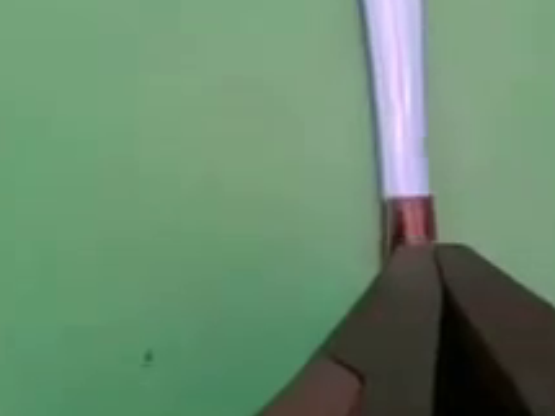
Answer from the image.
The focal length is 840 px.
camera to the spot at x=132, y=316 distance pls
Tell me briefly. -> Roughly 15.8 centimetres.
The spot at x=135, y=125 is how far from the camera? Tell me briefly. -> Roughly 16.2 centimetres.
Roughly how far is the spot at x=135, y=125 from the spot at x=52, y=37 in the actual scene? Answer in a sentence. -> It comes to 2.4 centimetres.
